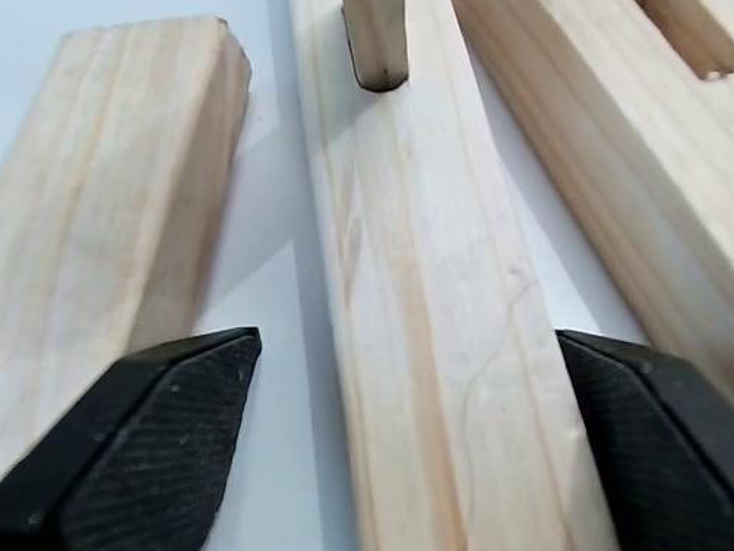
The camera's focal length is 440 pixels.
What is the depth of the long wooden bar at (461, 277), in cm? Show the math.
True size ≈ 3.7 cm
Edges: (330, 295), (533, 268)
Size in the image = √((533 − 330)² + (295 − 268)²) = 205 px
Distance from the camera = focal length × true size ÷ size in the image = 440 × 3.7 ÷ 205 = 7.9 cm
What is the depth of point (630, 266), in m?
0.101
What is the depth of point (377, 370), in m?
0.075
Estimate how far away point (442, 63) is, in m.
0.101
